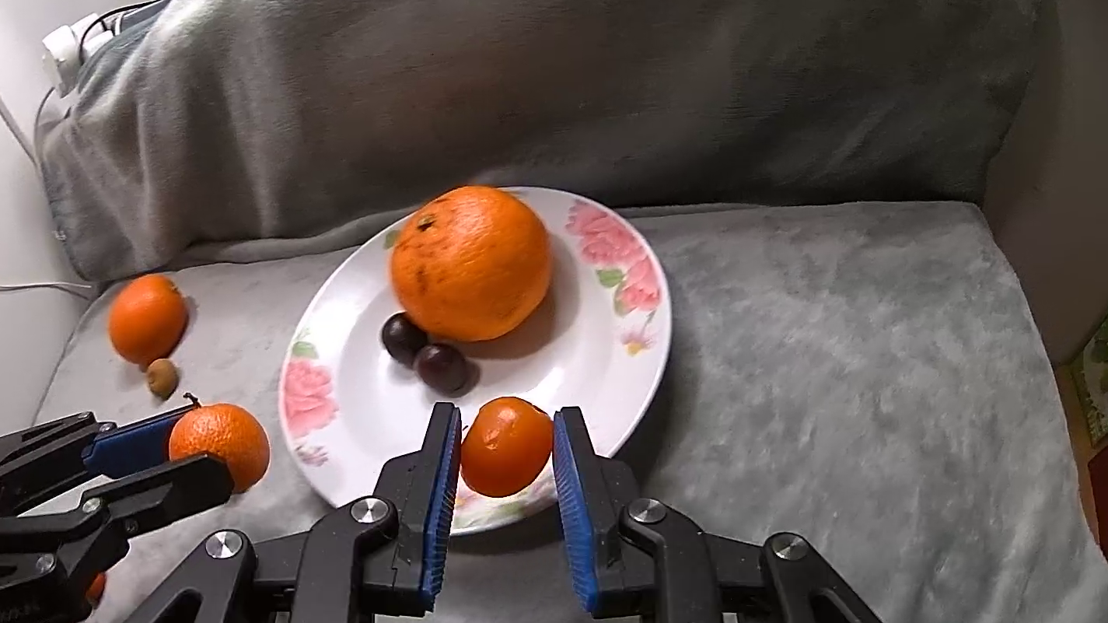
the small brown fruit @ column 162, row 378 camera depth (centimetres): 27
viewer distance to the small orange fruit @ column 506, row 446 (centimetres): 12
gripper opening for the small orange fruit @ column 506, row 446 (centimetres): 2
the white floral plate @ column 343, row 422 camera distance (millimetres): 202
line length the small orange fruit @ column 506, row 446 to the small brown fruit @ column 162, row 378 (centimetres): 29
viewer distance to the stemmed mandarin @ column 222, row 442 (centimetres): 13
